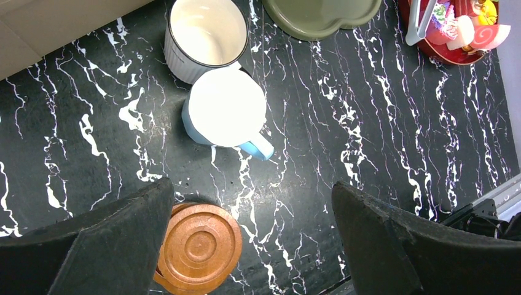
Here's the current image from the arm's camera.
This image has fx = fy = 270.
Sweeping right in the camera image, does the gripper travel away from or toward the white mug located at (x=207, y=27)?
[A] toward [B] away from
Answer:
B
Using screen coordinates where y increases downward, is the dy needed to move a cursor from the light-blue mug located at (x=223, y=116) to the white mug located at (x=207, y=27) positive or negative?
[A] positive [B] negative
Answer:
B
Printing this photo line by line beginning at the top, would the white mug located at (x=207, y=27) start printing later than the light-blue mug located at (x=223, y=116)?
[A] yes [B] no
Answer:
B
